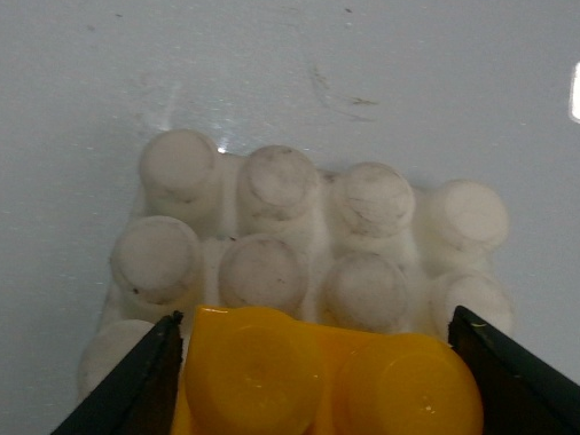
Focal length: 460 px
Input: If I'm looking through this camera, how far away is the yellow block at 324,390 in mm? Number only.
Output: 89
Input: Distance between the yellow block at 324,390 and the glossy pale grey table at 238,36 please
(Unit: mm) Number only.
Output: 167
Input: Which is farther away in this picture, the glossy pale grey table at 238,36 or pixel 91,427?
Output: glossy pale grey table at 238,36
